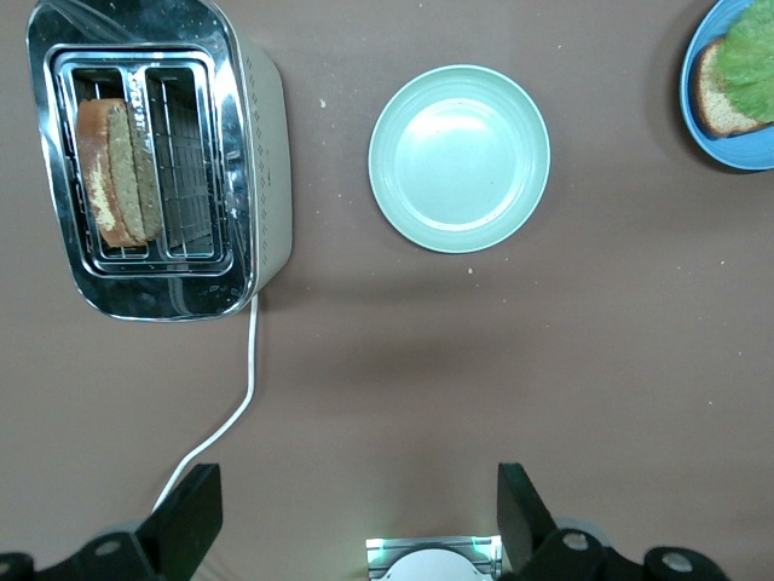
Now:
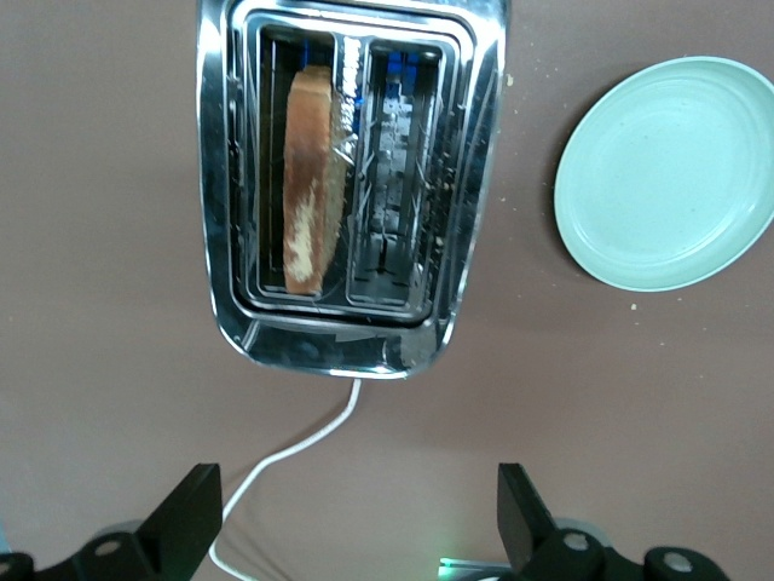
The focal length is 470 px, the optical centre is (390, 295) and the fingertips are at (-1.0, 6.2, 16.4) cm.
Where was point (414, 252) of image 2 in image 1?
[208, 213]
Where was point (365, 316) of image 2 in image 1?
[183, 265]
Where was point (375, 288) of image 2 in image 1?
[192, 248]
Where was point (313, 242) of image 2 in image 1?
[108, 198]
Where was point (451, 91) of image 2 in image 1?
[204, 95]
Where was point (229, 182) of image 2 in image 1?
[67, 177]
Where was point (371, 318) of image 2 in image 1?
[188, 266]
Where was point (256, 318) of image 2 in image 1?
[104, 278]
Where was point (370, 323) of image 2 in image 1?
[188, 270]
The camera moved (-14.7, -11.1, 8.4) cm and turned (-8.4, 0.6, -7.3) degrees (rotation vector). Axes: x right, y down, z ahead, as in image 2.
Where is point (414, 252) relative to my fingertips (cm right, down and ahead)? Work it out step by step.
Match in image 1: (208, 213)
Lens distortion: small
With the camera's turn undone = (208, 213) rotated by (8.4, -0.6, 7.3) degrees = (212, 115)
Shift in x = 212 - 414 = -202 px
Pixels from centre = 212 - 390 = -178 px
Depth = (focal length · move right - pixels from centre · move ahead) / shift = (470 · (-14.7) - (-178) · 8.4) / (-202) = (-6909 - (-1495.2)) / (-202) = -5413.8 / (-202) = 26.8 cm
Right of the camera = (x - centre x) · depth / focal length = (414 - 390) · 26.8 / 470 = 1.4 cm
Down from the camera = (y - centre y) · depth / focal length = (252 - 295) · 26.8 / 470 = -2.5 cm
Offset = (right, down, depth) - fingertips = (1.4, -2.5, 26.8) - (-1.0, 6.2, 16.4) = (2.4, -8.7, 10.4) cm
Is that point where the fingertips would close? no
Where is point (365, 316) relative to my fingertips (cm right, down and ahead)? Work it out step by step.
Match in image 1: (183, 265)
Lens distortion: small
With the camera's turn undone = (183, 265) rotated by (8.4, -0.6, 7.3) degrees = (182, 167)
Shift in x = 182 - 365 = -183 px
Pixels from centre = 182 - 390 = -208 px
Depth = (focal length · move right - pixels from centre · move ahead) / shift = (470 · (-14.7) - (-208) · 8.4) / (-183) = (-6909 - (-1747.2)) / (-183) = -5161.8 / (-183) = 28.2 cm
Right of the camera = (x - centre x) · depth / focal length = (365 - 390) · 28.2 / 470 = -1.5 cm
Down from the camera = (y - centre y) · depth / focal length = (316 - 295) · 28.2 / 470 = 1.3 cm
Offset = (right, down, depth) - fingertips = (-1.5, 1.3, 28.2) - (-1.0, 6.2, 16.4) = (-0.5, -4.9, 11.8) cm
Is that point where the fingertips would close? no
